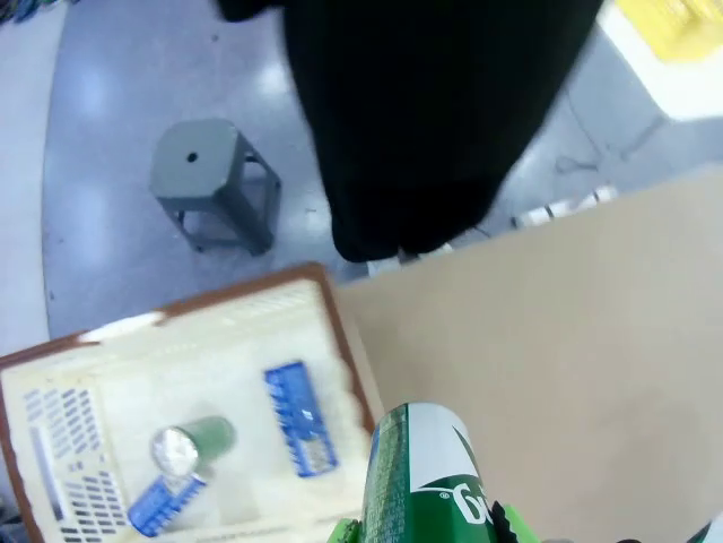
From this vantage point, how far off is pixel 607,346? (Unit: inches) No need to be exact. About 22 in
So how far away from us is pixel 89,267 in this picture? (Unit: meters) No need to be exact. About 1.55 m
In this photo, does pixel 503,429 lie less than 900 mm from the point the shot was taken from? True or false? True
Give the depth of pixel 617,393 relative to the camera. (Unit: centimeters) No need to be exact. About 56 cm
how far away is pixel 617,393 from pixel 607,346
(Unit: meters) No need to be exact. About 0.09 m
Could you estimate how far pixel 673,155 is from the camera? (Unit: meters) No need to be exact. About 1.51 m
